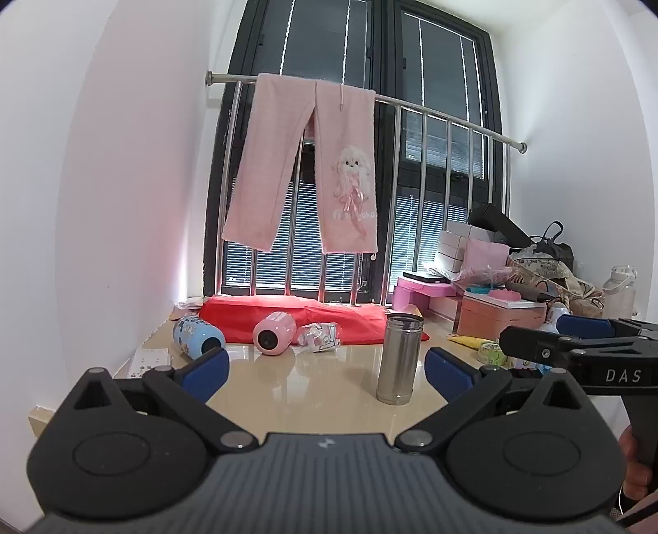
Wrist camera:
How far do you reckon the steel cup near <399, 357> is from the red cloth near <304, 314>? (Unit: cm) 47.1 centimeters.
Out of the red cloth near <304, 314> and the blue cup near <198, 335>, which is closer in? The blue cup.
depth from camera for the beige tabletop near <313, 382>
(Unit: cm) 55.6 centimeters.
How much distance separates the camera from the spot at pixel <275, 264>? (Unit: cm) 118.9 centimeters.
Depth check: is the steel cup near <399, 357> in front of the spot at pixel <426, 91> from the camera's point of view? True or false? True.
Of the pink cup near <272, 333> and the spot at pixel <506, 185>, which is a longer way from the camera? The spot at pixel <506, 185>.
